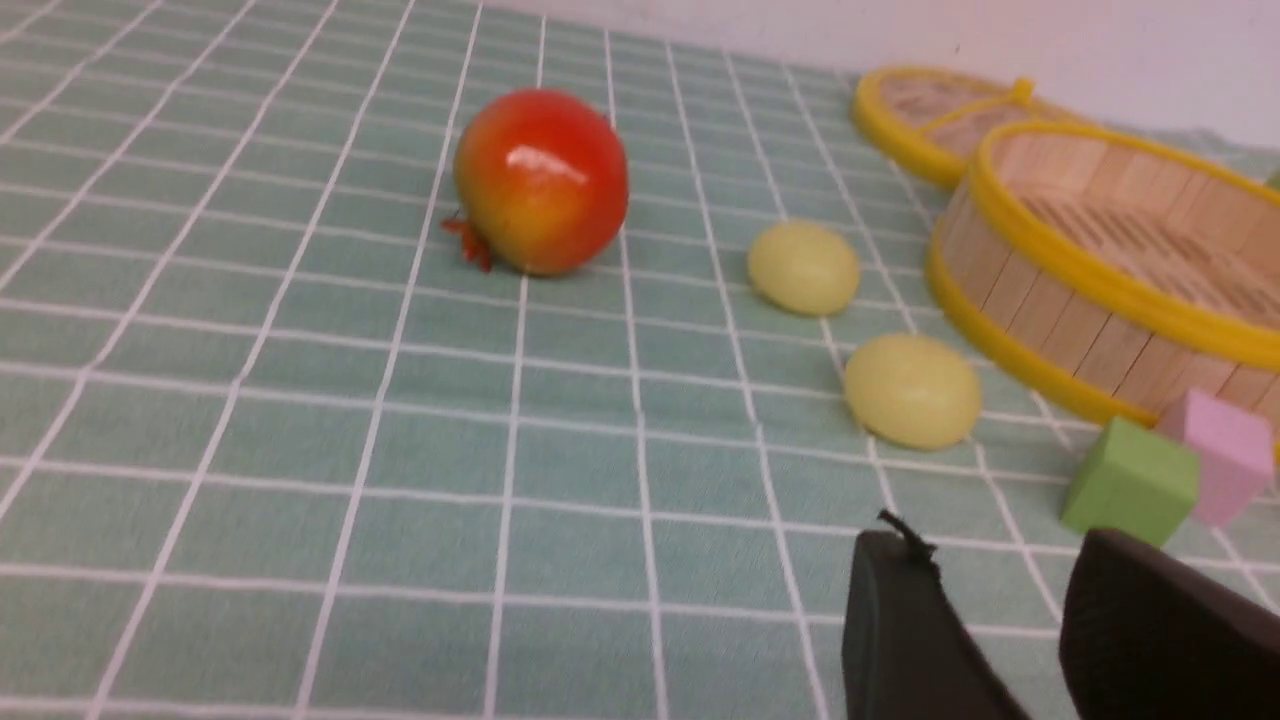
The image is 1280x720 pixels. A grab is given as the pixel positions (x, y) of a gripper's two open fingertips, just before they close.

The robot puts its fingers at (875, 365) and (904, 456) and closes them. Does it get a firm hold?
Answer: Yes

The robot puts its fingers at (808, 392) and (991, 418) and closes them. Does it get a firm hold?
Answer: Yes

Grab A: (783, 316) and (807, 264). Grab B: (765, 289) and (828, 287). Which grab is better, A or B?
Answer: A

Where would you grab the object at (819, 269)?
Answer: [[727, 290], [862, 286]]

